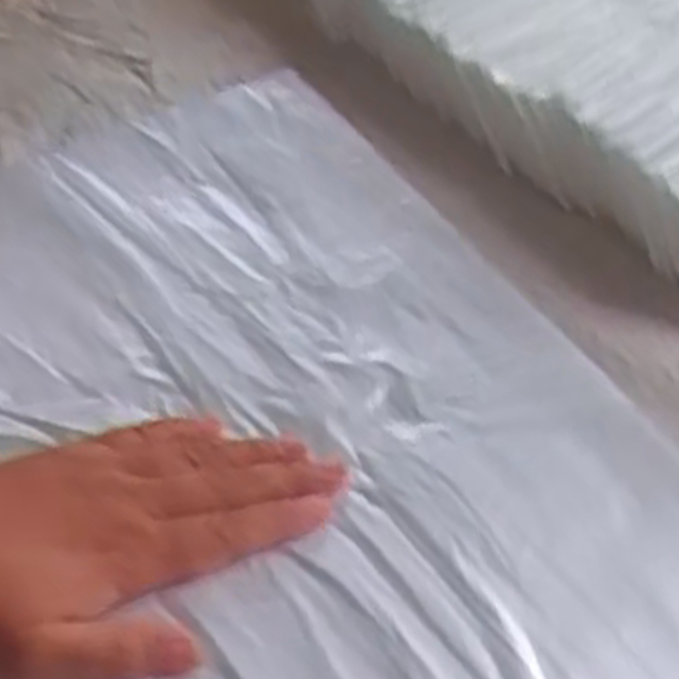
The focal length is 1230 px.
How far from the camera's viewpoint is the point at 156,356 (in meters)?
0.501

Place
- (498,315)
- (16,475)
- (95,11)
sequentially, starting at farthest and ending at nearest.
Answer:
(95,11) → (498,315) → (16,475)

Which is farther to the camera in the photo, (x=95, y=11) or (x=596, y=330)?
(x=95, y=11)

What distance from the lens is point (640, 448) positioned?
464 mm

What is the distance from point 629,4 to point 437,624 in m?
0.336

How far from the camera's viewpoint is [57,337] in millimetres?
510

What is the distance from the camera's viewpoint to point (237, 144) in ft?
1.941

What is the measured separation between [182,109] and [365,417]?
0.649 ft

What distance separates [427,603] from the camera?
0.423 metres

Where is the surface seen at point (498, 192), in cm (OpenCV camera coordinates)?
(7.9, -7.3, 61.0)

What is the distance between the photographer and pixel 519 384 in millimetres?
489

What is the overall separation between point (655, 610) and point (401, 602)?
0.089m

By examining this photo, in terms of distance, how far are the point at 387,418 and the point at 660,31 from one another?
242 millimetres

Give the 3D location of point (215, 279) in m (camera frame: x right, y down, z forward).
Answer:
(-0.051, -0.025, 0.532)

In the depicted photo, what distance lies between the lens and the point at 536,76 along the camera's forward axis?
0.566 meters

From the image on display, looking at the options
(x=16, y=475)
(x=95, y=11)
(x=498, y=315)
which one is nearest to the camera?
(x=16, y=475)

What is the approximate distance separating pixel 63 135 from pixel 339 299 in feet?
0.517

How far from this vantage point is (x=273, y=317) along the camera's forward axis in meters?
0.519

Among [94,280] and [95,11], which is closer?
[94,280]

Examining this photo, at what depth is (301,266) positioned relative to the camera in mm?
540

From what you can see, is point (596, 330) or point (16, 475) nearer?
point (16, 475)

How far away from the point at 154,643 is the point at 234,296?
166 millimetres

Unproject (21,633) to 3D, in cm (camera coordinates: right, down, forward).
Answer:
(-10.0, 9.4, 40.2)
